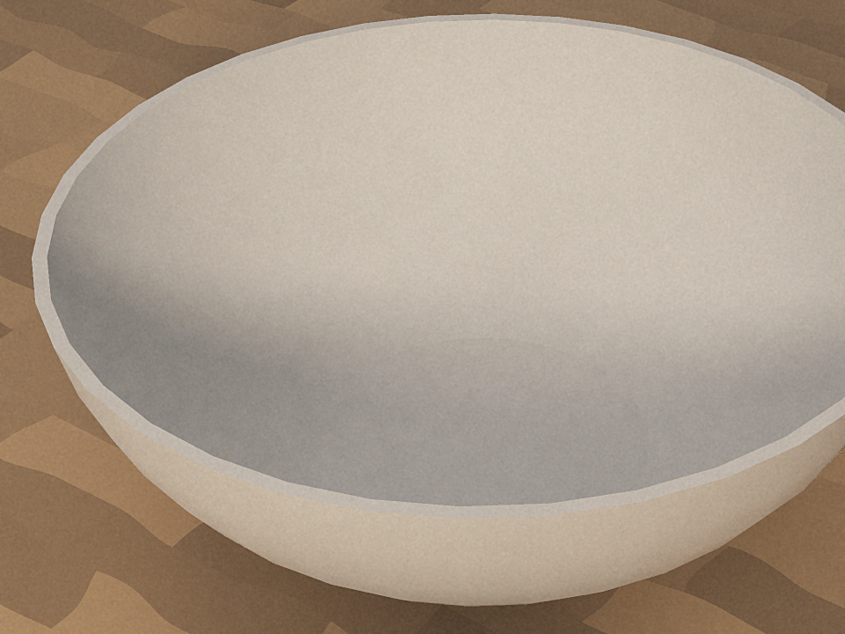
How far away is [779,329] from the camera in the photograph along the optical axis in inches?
17.35

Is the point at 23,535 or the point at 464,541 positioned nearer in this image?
the point at 464,541

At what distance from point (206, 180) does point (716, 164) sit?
11.7 cm

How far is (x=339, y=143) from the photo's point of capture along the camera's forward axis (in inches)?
18.88

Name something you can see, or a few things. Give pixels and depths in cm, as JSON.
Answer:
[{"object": "bowl", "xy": [463, 301], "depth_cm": 47.8}]

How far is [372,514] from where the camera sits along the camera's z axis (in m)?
0.338

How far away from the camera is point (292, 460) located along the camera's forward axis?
43.4cm

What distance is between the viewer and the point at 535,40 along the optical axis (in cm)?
47.8

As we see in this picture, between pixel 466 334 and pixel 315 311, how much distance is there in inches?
1.39

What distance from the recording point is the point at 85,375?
370 millimetres

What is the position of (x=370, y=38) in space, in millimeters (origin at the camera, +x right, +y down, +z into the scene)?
(-12, -65, 476)

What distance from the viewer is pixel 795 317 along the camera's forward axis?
1.440 ft

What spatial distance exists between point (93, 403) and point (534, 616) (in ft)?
0.322

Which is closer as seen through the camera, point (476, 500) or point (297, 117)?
point (476, 500)

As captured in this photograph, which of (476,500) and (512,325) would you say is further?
(512,325)

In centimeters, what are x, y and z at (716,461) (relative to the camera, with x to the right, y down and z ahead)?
(6.2, 3.0, 42.6)

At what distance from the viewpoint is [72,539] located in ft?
1.388

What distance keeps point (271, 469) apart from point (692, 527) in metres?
0.112
